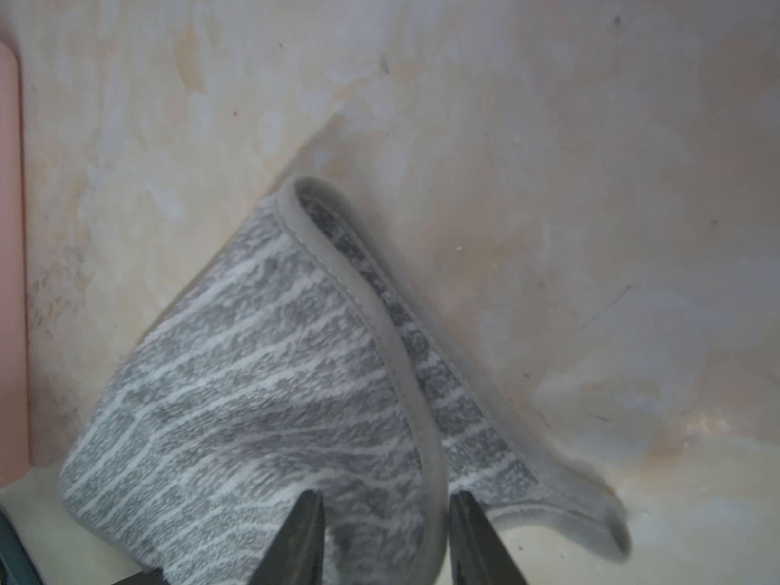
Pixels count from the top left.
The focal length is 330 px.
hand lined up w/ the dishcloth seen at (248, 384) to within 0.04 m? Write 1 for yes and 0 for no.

0

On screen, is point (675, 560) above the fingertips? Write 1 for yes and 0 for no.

0.

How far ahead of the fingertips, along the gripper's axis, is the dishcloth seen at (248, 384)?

About 35 mm.

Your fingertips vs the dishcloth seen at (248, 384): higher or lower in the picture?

Lower.

